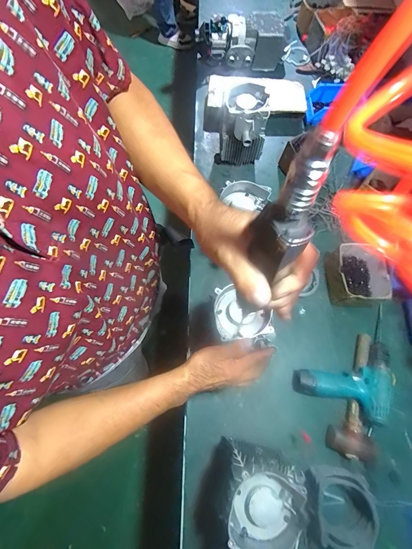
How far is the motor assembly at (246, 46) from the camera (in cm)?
95.3
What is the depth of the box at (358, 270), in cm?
72.2
